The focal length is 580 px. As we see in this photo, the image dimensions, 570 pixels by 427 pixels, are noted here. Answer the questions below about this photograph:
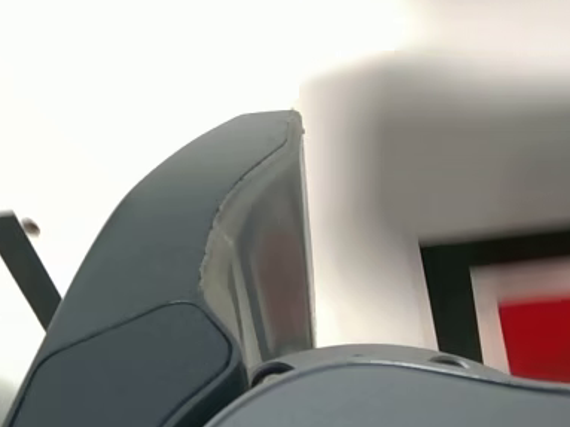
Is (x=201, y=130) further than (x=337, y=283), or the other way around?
(x=337, y=283)

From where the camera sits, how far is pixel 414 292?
246 millimetres

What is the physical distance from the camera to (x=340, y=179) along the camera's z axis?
0.223 m

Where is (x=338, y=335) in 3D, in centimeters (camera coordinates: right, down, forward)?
(2.4, 5.5, 26.6)

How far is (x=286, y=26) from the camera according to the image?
0.194 metres

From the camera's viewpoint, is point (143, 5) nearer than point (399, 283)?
Yes

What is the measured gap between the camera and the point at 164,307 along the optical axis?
0.078 m

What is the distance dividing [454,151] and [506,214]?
34mm

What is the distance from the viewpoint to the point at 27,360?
314 millimetres

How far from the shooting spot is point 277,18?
19.4cm

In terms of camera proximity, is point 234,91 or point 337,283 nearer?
point 234,91

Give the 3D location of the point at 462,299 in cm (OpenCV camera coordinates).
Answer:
(7.4, 3.6, 24.3)

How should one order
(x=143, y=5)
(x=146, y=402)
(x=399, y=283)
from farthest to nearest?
(x=399, y=283), (x=143, y=5), (x=146, y=402)

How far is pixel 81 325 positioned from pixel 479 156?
0.166 m

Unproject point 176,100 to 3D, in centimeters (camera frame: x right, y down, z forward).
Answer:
(-4.1, -4.3, 21.7)

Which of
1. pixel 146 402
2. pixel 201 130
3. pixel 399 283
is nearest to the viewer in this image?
pixel 146 402

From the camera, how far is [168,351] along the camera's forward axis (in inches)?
2.87

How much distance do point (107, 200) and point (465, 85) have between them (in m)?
0.151

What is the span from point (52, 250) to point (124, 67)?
10.1 cm

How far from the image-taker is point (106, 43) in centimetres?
20.9

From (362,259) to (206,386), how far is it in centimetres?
17.7

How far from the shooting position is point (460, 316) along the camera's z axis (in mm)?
248

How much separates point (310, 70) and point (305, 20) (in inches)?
0.70
